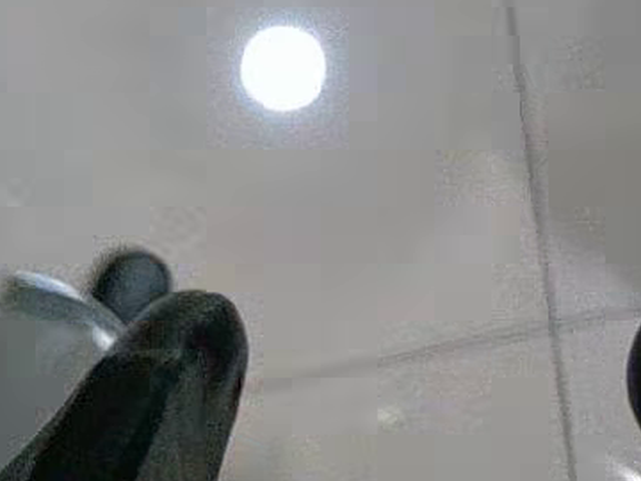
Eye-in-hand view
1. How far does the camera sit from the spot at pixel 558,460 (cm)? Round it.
~63 centimetres
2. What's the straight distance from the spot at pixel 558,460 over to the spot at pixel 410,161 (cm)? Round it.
~30 centimetres
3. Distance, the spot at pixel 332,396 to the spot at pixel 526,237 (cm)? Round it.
~22 centimetres
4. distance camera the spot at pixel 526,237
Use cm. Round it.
~62 centimetres
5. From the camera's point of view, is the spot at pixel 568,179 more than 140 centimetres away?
Nope
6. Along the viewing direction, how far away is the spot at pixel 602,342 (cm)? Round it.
~63 centimetres
